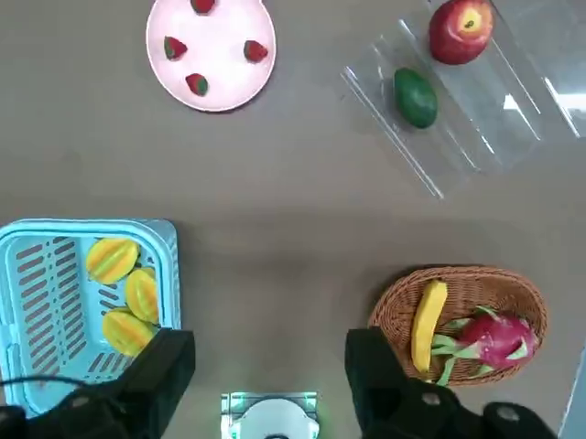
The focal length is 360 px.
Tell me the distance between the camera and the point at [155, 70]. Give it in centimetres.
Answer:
About 54.5 centimetres
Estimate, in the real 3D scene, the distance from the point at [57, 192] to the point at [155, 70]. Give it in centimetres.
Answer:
About 27.4 centimetres
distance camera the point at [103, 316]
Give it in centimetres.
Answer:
About 66.1 centimetres
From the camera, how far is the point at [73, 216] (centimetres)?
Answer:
About 61.9 centimetres
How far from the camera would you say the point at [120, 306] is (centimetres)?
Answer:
About 64.8 centimetres
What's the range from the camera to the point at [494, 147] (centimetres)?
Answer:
About 64.0 centimetres
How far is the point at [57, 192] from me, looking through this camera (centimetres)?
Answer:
About 60.6 centimetres
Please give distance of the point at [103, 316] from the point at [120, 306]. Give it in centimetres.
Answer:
About 4.7 centimetres
